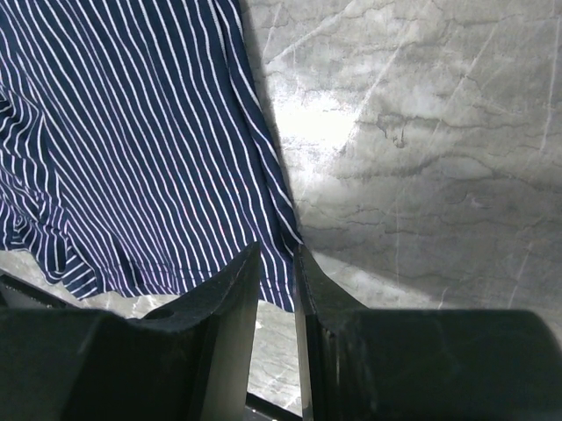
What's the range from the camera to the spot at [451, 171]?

4.6 in

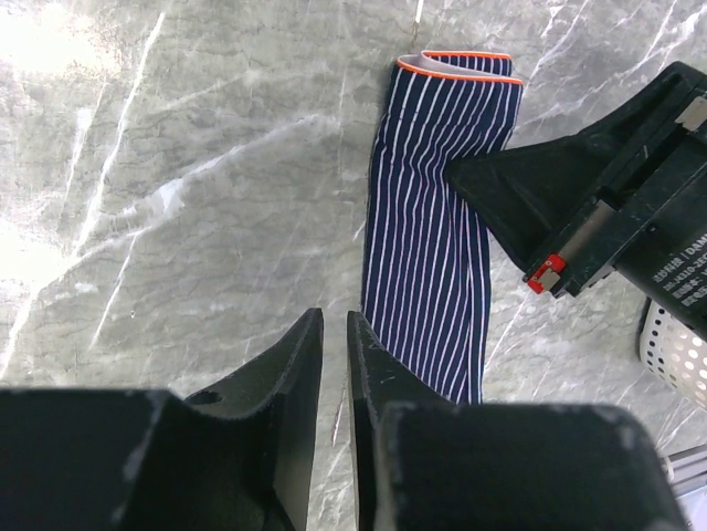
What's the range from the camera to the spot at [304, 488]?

4.2 in

